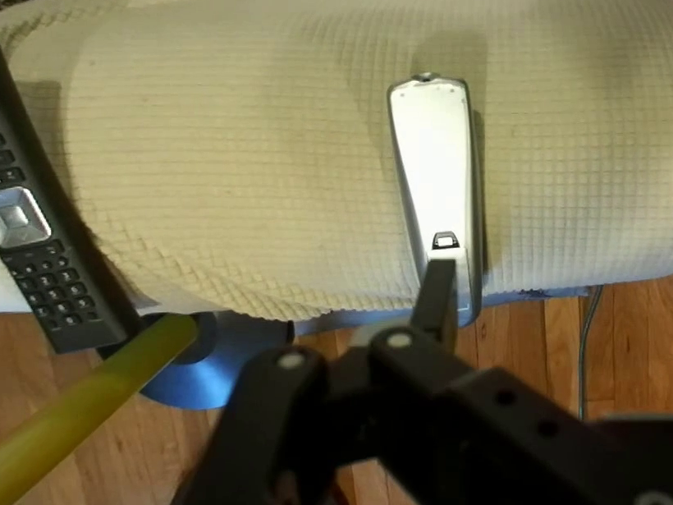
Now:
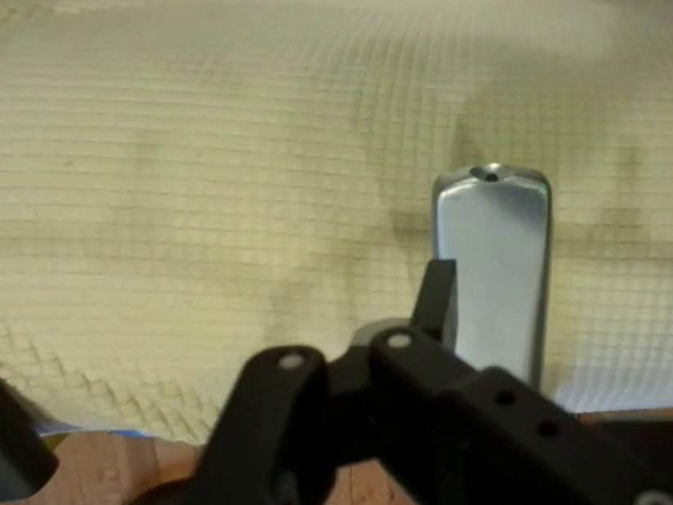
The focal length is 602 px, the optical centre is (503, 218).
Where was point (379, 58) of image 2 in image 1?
[357, 20]
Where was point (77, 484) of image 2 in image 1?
[142, 457]
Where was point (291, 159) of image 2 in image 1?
[295, 89]
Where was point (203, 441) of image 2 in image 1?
[243, 309]
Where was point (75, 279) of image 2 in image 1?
[151, 178]
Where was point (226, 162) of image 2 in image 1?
[250, 94]
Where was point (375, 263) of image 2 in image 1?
[356, 159]
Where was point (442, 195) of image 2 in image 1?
[393, 94]
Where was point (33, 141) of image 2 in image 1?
[120, 86]
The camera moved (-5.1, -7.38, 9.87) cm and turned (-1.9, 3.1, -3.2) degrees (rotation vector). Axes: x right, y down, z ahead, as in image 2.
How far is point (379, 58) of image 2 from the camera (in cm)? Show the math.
Match in image 1: (357, 20)
Lens distortion: small
Without the rotation = (357, 20) rotated by (1.9, -3.1, 3.2) degrees = (332, -14)
Shift in y = -14 - 58 = -72 px
Pixels from centre = -14 - 218 = -232 px
Depth = (focal length · move down - pixels from centre · move ahead) / shift = (602 · (-7.38) - (-232) · 9.87) / (-72) = (-4442.76 - (-2289.84)) / (-72) = -2152.92 / (-72) = 29.9 cm
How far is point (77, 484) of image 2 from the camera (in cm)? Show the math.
Match in image 1: (142, 457)
Lens distortion: small
Without the rotation = (142, 457) rotated by (1.9, -3.1, 3.2) degrees = (88, 420)
Shift in y = 420 - 484 = -64 px
Pixels from centre = 420 - 218 = 202 px
Depth = (focal length · move down - pixels from centre · move ahead) / shift = (602 · (-7.38) - 202 · 9.87) / (-64) = (-4442.76 - 1993.74) / (-64) = -6436.5 / (-64) = 100.6 cm
